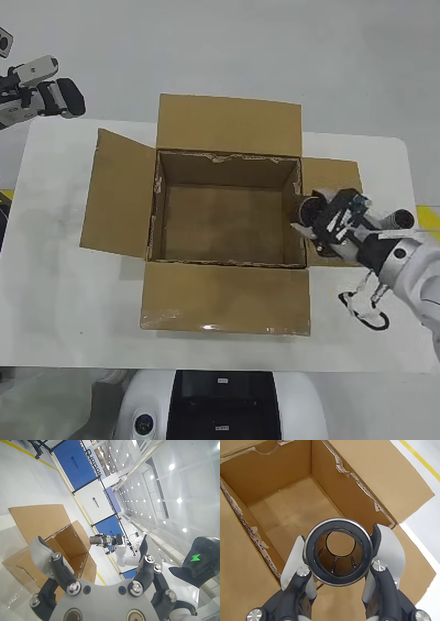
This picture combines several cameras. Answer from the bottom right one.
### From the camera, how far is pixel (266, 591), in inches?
7.7 in

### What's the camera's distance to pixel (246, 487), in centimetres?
35.4 cm

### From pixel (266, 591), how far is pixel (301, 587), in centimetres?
14.5 cm

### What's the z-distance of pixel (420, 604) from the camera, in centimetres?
36.2 cm

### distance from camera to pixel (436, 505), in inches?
52.8 in

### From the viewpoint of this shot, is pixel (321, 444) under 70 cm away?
yes

